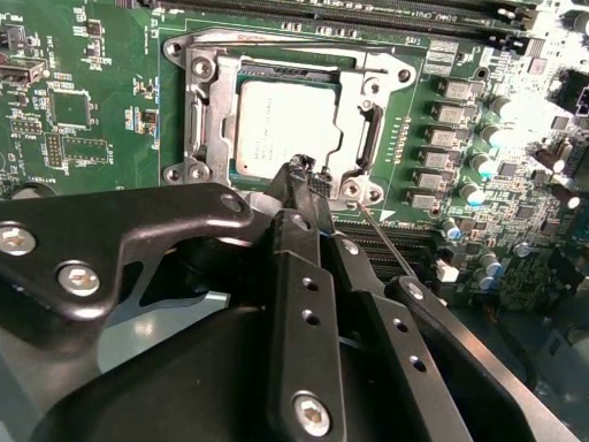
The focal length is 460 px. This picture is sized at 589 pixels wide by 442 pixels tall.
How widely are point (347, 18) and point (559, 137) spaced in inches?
4.31

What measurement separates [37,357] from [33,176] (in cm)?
17.0

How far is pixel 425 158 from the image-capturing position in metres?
0.204

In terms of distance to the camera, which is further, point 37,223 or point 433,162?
point 433,162

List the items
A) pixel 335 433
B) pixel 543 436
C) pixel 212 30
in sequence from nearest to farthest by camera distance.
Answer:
1. pixel 335 433
2. pixel 543 436
3. pixel 212 30

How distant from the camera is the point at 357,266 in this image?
0.388 ft

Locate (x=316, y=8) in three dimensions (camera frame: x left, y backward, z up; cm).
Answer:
(-0.8, -17.3, 8.1)

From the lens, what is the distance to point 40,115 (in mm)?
191

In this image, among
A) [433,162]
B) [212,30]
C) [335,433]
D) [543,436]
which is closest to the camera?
[335,433]

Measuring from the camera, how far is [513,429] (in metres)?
0.088

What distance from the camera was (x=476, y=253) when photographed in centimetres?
23.8

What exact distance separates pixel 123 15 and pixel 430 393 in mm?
170

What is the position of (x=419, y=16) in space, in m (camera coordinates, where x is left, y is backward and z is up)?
(-0.048, -0.177, 0.079)

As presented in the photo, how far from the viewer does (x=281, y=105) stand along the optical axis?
18.6 centimetres

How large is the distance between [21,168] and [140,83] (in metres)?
0.073

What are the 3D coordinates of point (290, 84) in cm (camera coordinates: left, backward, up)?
(0.2, -18.2, 5.5)

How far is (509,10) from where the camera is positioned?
0.173 meters

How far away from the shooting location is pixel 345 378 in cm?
8.3

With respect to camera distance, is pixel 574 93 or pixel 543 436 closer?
pixel 543 436

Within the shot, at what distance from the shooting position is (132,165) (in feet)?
0.671

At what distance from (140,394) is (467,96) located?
0.174m

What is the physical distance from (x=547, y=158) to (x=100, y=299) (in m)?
0.200

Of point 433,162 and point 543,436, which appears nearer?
point 543,436
